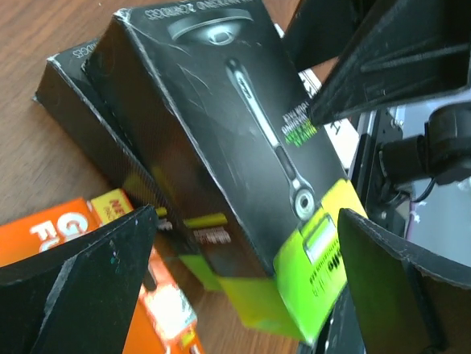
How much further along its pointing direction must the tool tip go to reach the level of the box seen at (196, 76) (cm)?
4.9 cm.

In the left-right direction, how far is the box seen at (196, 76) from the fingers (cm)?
Left 2.3 cm.

